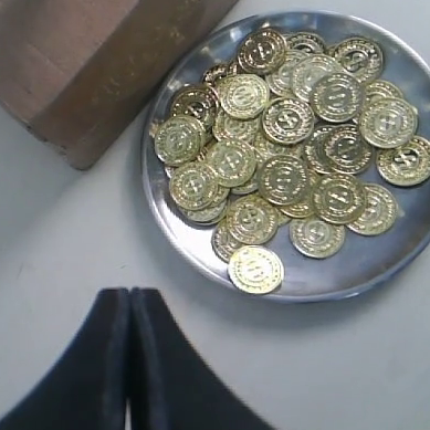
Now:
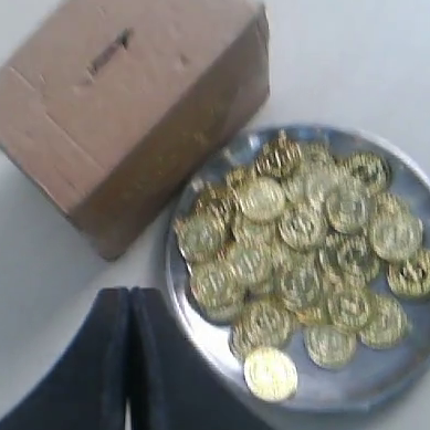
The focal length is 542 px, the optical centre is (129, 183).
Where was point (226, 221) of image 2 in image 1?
[205, 121]
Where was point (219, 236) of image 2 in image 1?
[199, 136]
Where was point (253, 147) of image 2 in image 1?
[235, 40]
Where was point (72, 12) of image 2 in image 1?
out of view
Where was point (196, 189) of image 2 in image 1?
[172, 89]
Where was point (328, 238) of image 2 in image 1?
[316, 130]
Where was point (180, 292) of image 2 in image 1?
[159, 197]
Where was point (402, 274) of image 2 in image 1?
[395, 161]
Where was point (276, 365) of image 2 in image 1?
[262, 261]
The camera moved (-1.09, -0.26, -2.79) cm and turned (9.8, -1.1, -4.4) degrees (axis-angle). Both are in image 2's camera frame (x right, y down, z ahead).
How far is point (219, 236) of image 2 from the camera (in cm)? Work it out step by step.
Match in image 1: (199, 136)
Lens distortion: small
Without the rotation = (199, 136) rotated by (-9.8, 1.1, 4.4) degrees = (210, 235)
Parallax in x = 210 - 219 = -9 px, too small to triangulate
Depth ≈ 41.9 cm
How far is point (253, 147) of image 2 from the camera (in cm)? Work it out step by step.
Match in image 1: (235, 40)
Lens distortion: small
Without the rotation = (235, 40) rotated by (-9.8, 1.1, 4.4) degrees = (250, 144)
Parallax in x = 250 - 253 = -3 px, too small to triangulate
Depth ≈ 44.2 cm
